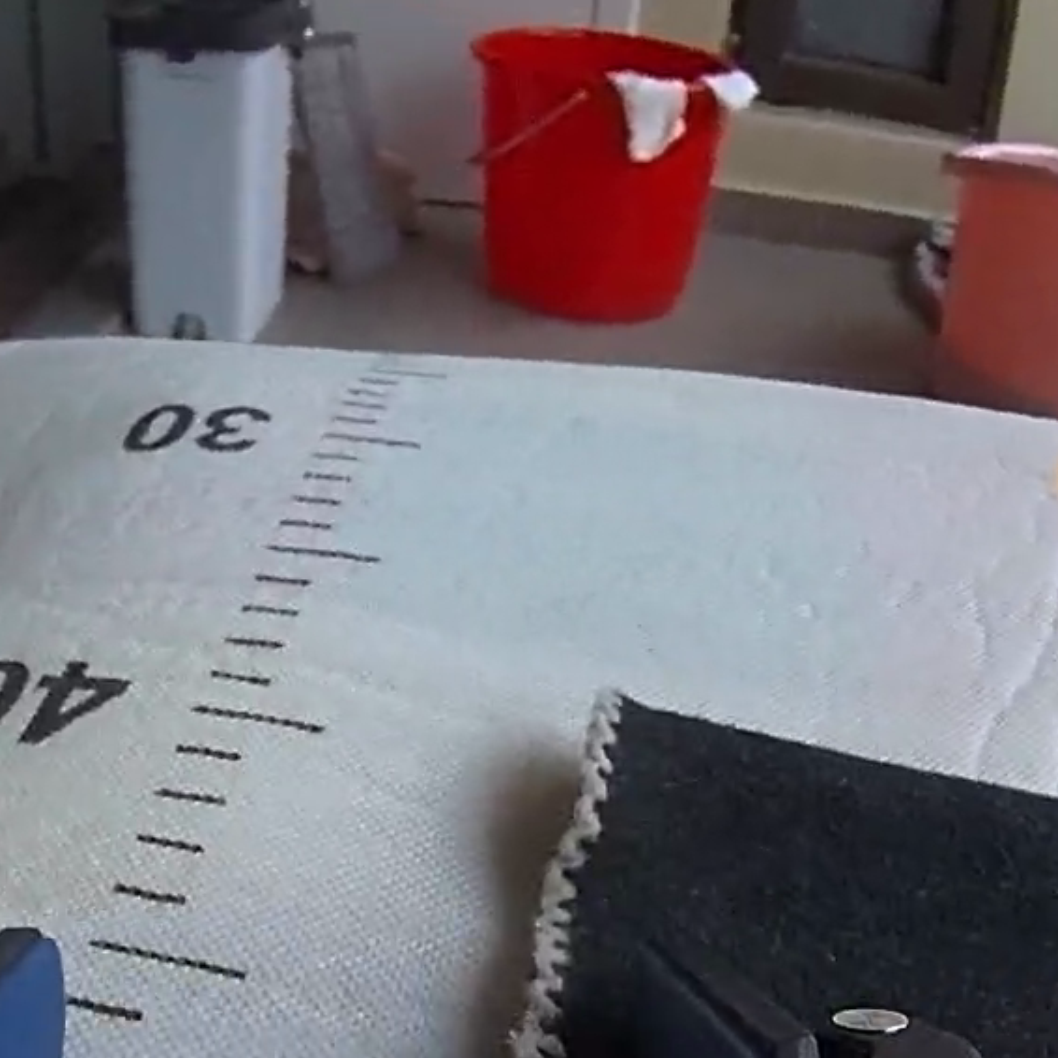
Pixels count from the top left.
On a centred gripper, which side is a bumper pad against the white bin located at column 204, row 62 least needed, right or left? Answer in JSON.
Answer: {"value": "right"}
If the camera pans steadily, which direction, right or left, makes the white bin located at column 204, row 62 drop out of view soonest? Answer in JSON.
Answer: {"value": "right"}
